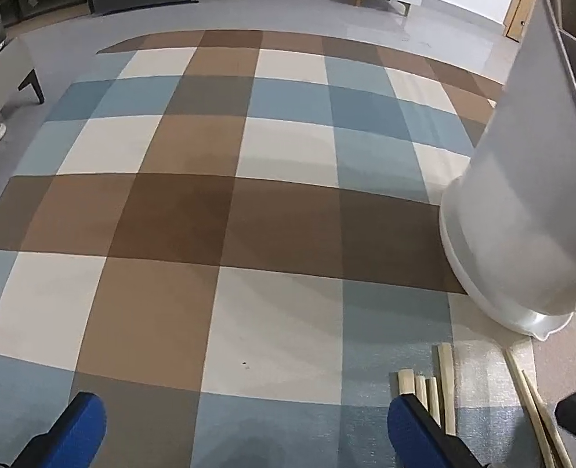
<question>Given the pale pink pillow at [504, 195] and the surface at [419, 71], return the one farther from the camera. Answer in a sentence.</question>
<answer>There isn't a pale pink pillow in this view.</answer>
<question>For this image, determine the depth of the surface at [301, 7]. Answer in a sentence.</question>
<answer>The surface at [301, 7] appears at a camera distance of 54.0 inches.</answer>
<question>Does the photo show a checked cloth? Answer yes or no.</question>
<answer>yes</answer>
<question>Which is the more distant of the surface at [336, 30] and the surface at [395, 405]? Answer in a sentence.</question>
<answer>Comparing how far the surface at [336, 30] and the surface at [395, 405] are from the camera, the farther is the surface at [336, 30].</answer>
